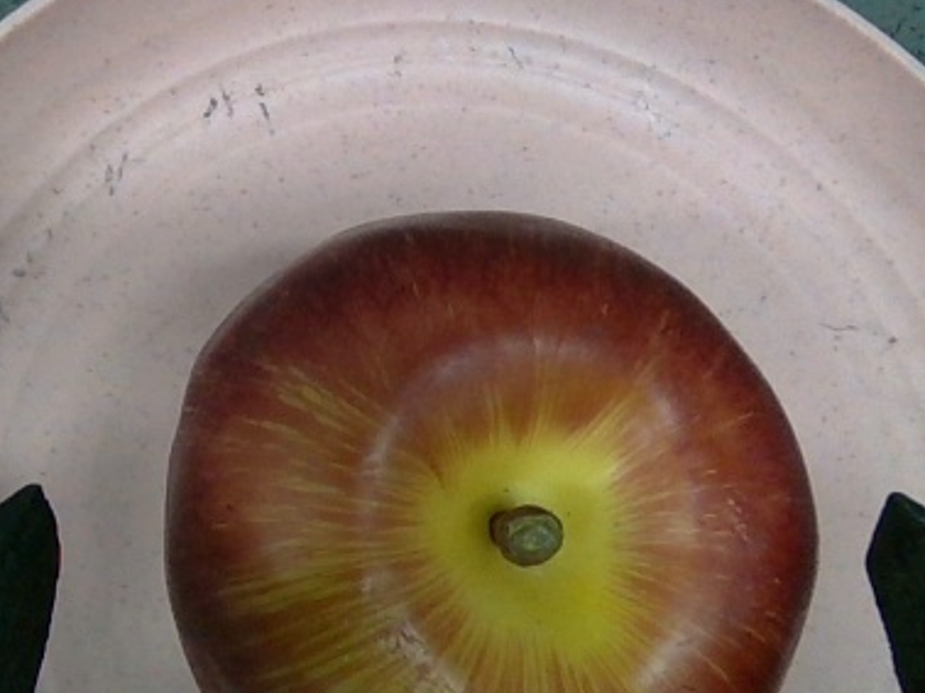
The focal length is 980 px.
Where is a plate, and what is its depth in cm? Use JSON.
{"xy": [294, 67], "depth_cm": 18.2}
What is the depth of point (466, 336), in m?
0.102
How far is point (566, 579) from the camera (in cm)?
9.8
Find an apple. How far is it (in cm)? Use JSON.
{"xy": [495, 542], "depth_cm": 9.8}
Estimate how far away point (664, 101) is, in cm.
18.8
